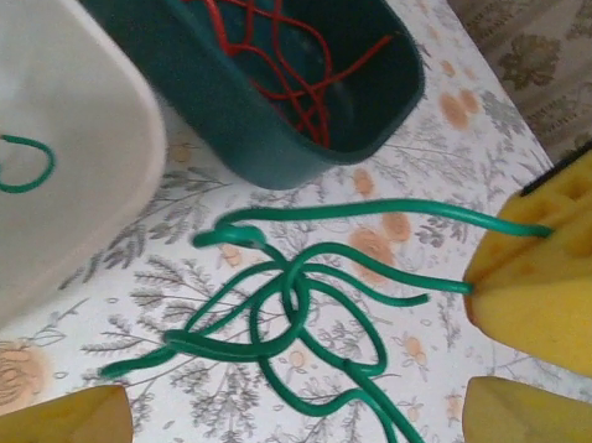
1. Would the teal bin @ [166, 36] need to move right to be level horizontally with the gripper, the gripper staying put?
Yep.
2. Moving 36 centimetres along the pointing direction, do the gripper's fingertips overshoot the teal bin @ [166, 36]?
Yep.
